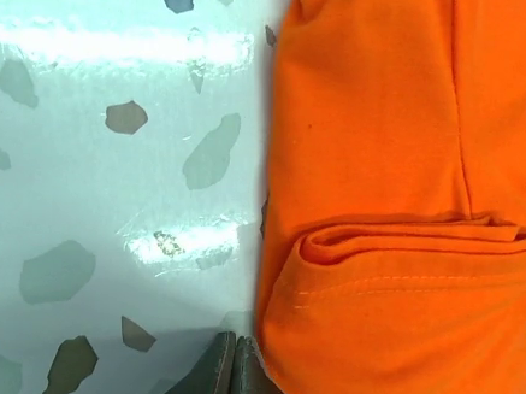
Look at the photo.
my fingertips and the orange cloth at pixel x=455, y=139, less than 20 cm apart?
yes
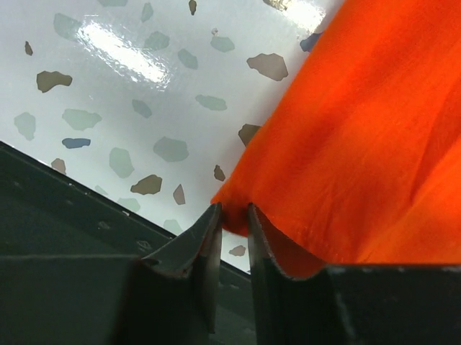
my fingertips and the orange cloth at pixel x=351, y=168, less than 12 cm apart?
yes
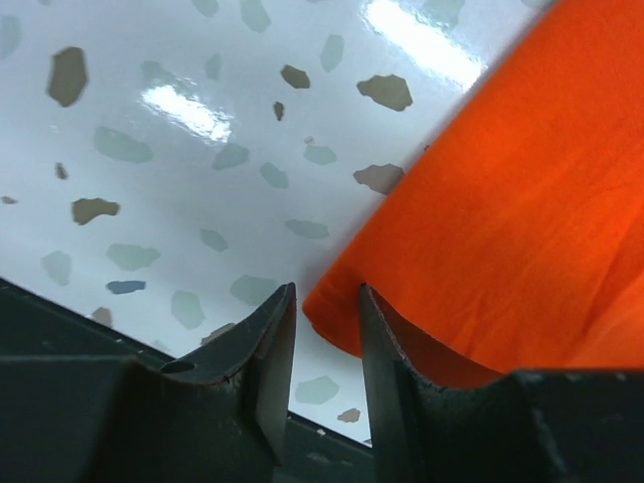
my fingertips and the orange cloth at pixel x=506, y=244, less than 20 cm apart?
yes
